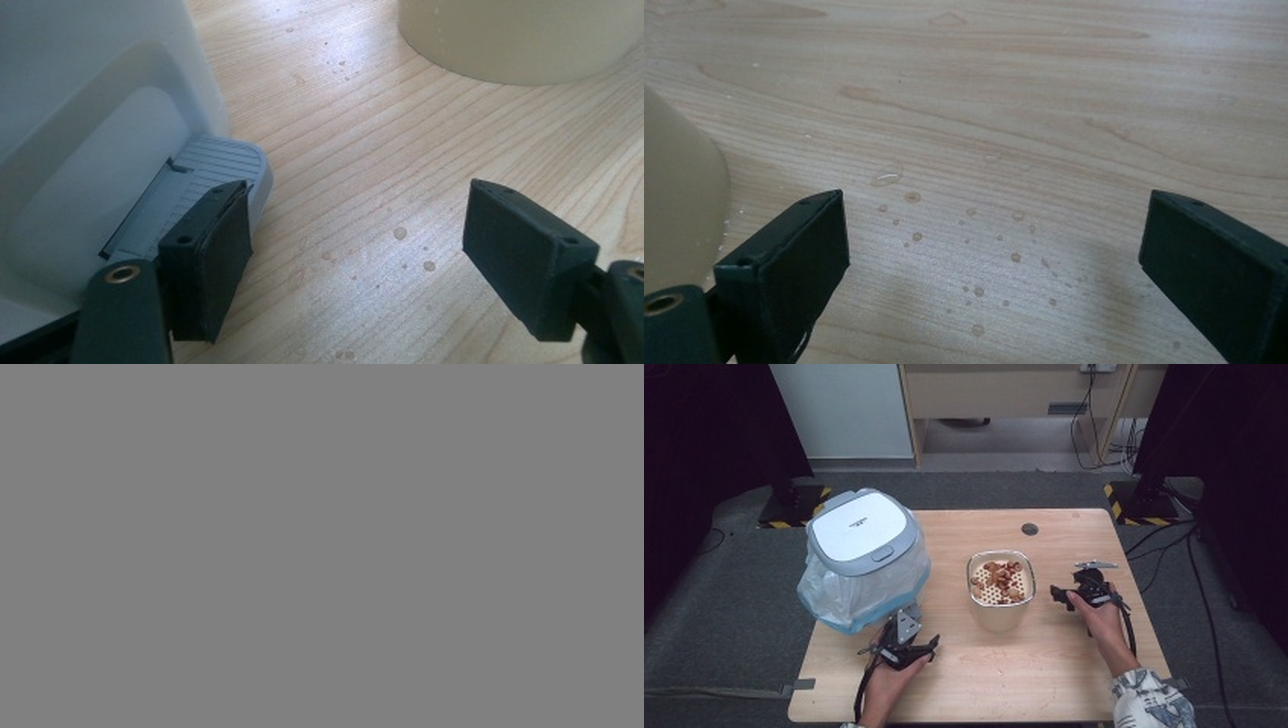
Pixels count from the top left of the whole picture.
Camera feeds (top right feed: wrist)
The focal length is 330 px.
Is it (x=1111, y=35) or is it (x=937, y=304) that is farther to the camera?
(x=1111, y=35)

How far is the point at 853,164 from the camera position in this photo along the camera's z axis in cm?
14.3

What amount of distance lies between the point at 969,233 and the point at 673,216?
0.339ft

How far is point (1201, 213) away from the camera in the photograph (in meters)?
0.073

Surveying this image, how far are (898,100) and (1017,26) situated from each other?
0.244 feet

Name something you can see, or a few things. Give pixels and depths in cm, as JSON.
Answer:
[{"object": "wet counter", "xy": [1009, 137], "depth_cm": 14.2}]

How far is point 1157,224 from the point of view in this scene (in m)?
0.083

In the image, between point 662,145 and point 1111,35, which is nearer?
point 662,145

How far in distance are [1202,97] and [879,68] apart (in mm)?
150

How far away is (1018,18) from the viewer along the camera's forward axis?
0.175 meters

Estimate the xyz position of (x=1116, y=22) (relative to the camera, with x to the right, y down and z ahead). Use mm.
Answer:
(77, -82, 167)

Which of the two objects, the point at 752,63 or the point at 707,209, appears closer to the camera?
the point at 707,209

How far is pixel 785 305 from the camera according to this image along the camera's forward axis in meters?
0.063

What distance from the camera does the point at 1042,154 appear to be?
0.136 meters

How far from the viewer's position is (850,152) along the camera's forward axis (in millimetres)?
146

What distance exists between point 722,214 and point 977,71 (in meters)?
0.128

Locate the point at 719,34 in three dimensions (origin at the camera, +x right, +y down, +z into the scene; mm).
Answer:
(-146, -88, 194)

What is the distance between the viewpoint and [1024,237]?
12.1cm
